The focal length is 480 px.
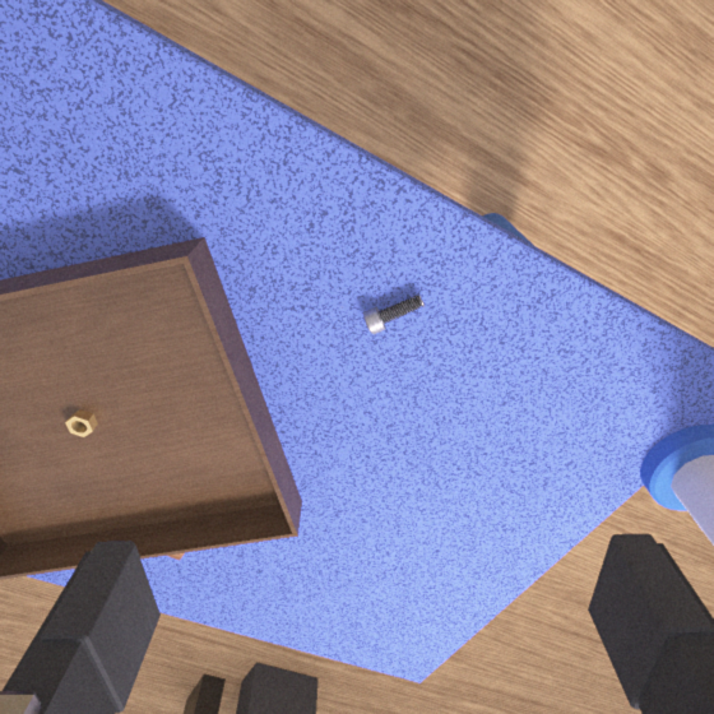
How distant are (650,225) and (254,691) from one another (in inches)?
83.58

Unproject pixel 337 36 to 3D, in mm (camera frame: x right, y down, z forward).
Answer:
(-37, -605, 905)

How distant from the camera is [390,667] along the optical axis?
626 millimetres

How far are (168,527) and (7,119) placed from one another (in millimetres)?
360

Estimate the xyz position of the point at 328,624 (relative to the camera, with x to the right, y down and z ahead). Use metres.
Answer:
(-0.034, 0.320, 0.575)

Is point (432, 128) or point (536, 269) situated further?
point (432, 128)

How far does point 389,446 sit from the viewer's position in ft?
1.43

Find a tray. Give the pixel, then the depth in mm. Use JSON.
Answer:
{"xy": [145, 409], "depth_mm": 408}

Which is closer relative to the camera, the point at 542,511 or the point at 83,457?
the point at 83,457

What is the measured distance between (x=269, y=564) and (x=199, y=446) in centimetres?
17.5

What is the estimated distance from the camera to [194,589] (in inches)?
21.23

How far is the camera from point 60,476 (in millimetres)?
446

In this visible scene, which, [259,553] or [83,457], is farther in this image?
[259,553]

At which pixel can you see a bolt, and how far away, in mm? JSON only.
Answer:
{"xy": [390, 313], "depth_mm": 353}

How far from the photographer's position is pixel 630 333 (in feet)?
1.24

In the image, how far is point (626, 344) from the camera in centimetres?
38.4

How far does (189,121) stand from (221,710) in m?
2.67

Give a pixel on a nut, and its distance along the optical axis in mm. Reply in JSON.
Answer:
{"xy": [78, 426], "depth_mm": 411}

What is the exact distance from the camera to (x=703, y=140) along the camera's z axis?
1.00m

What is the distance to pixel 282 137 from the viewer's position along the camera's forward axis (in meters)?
0.30
